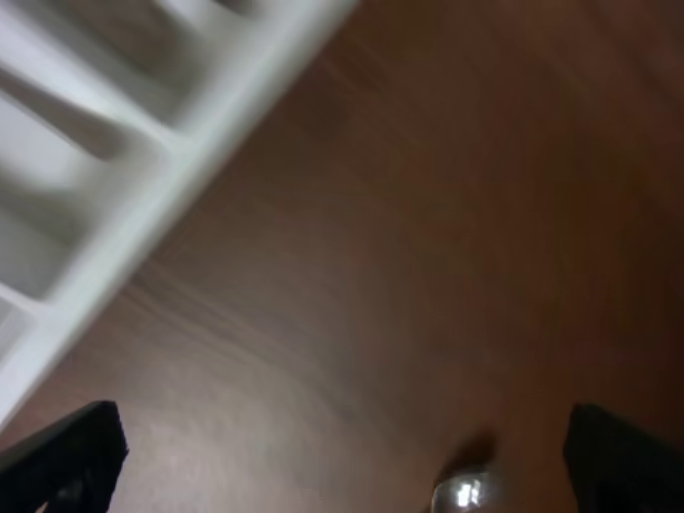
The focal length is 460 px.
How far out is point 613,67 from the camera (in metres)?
0.305

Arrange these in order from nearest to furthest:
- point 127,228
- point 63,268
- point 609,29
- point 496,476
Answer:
point 127,228
point 63,268
point 609,29
point 496,476

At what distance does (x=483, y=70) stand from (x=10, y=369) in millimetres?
307

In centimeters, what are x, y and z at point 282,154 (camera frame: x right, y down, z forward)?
(-3.4, -5.9, 27.0)

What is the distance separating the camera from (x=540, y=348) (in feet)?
1.198

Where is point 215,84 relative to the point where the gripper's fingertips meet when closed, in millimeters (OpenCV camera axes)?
(-56, -111, 111)

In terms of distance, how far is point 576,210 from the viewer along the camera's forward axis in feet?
1.091

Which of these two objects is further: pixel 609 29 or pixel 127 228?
pixel 609 29

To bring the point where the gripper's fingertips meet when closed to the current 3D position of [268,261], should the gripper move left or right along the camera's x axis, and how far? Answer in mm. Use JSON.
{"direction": "left", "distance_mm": 45}

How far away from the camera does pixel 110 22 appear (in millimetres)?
227

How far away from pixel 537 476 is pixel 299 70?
392 millimetres

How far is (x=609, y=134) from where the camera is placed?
320 mm

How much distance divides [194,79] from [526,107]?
0.673 ft

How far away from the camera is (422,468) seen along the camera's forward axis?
0.374 m

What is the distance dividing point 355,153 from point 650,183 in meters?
0.229

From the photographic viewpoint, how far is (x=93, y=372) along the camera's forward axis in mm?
282

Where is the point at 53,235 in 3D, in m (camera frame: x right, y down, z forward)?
(-0.159, -0.011, 0.252)

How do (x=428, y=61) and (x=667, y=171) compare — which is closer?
(x=428, y=61)

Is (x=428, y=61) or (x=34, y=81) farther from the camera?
(x=428, y=61)

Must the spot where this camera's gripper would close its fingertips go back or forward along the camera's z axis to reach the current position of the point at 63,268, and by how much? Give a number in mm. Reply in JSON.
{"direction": "forward", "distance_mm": 142}

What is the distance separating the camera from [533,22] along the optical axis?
28.2cm

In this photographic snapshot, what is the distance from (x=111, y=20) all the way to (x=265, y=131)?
0.092 metres

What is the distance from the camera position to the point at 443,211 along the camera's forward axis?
0.307 meters

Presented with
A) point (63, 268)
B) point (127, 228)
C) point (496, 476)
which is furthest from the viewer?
point (496, 476)

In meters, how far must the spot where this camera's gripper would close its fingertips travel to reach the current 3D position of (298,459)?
0.274

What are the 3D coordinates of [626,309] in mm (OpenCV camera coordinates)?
(231, 43, 375)

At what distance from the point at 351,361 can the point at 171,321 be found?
0.124 metres
